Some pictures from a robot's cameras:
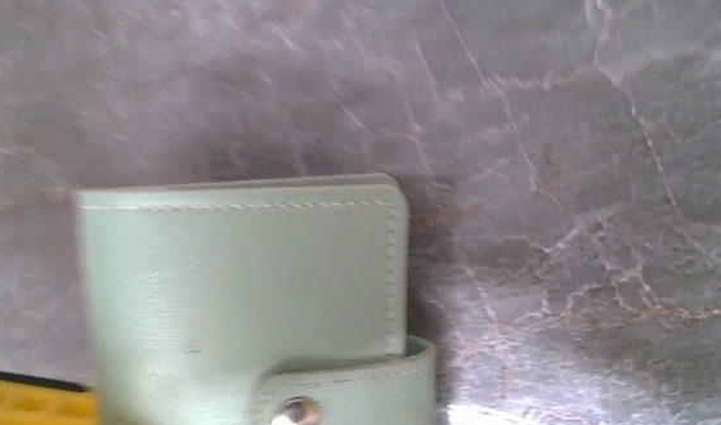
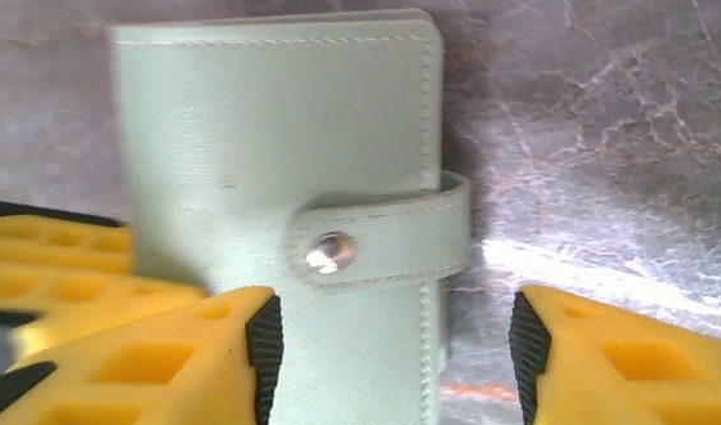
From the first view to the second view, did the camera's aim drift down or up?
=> down
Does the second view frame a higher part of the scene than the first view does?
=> no
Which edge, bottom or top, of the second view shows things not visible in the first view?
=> bottom
